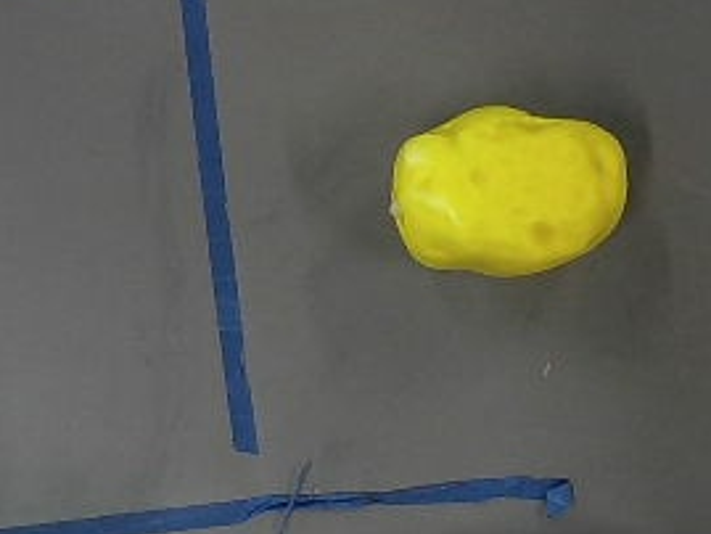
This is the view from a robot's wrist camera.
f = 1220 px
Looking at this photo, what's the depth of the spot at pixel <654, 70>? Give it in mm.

Roughly 524 mm from the viewpoint.

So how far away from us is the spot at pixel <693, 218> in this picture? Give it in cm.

Looks like 52.1 cm.

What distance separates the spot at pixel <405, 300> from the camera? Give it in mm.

Depth: 513 mm.

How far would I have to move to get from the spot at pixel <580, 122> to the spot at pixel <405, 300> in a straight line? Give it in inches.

I'd say 3.9 in.

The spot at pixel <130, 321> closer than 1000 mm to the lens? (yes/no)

Yes

